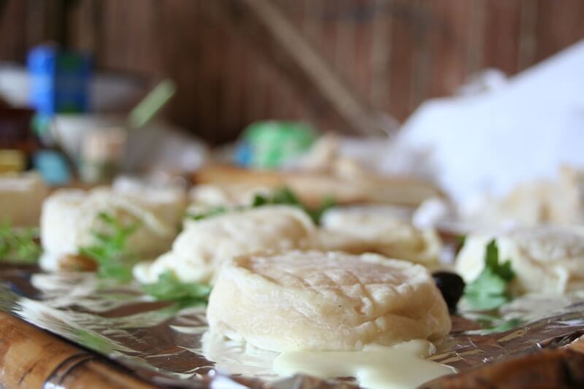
- the black olive observed depth: 39.5 cm
- the parsley sprig at [273, 200] distance from the round cheese at [325, 301]: 21.1 cm
- measured depth of the round cheese at [325, 301]: 33.9 cm
- the round cheese at [325, 301] estimated length: 8.2 cm
